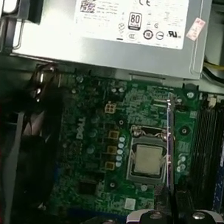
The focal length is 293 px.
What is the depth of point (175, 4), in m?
0.203
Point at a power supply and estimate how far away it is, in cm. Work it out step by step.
Pixel: (113, 20)
Endpoints: (44, 1), (206, 24)
Span in pixels = sqrt((206 - 44)^2 + (24 - 1)^2) = 164 px
Physical span ≈ 11.4 cm
Distance from the camera = focal length * physical span / span in pixels = 293 * 11.4 / 164 = 20.4 cm
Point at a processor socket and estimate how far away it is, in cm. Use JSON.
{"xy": [147, 161], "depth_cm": 33.8}
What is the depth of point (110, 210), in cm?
34.4
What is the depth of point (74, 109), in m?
0.344
